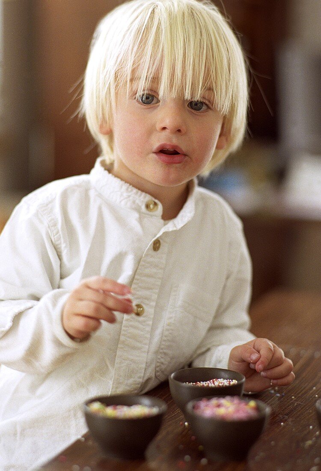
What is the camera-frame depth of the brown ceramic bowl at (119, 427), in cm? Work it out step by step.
Edges: (83, 411), (166, 411)
Real span parallel to the image plane ≈ 6.1 cm
Span in the image = 166 - 83 = 83 px
Focal length ≈ 1120 px
Distance from the camera = focal length × real span / span in the image = 1120 × 6.1 / 83 = 82.3 cm
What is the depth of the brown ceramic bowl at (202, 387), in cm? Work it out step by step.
Edges: (171, 395), (242, 375)
Real span parallel to the image plane ≈ 5.9 cm
Span in the image = √((242 - 171)² + (395 - 375)²) = 74 px
Distance from the camera = focal length × real span / span in the image = 1120 × 5.9 / 74 = 89.3 cm
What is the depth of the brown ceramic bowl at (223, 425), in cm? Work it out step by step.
Edges: (185, 413), (270, 413)
Real span parallel to the image plane ≈ 6.3 cm
Span in the image = 270 - 185 = 85 px
Distance from the camera = focal length × real span / span in the image = 1120 × 6.3 / 85 = 83.0 cm
